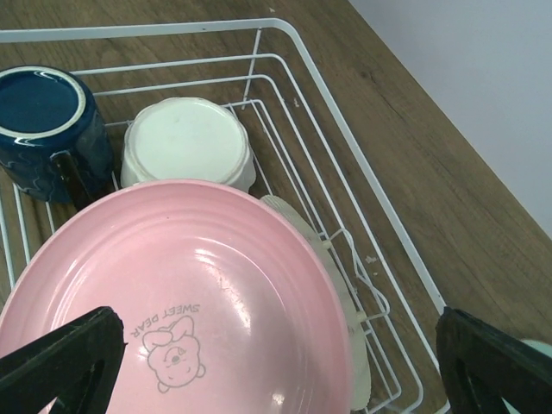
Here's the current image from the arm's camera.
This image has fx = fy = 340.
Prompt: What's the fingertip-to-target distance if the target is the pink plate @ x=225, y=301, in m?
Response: 0.11 m.

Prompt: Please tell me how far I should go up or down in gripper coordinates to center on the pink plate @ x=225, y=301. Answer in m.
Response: Down: 0.07 m.

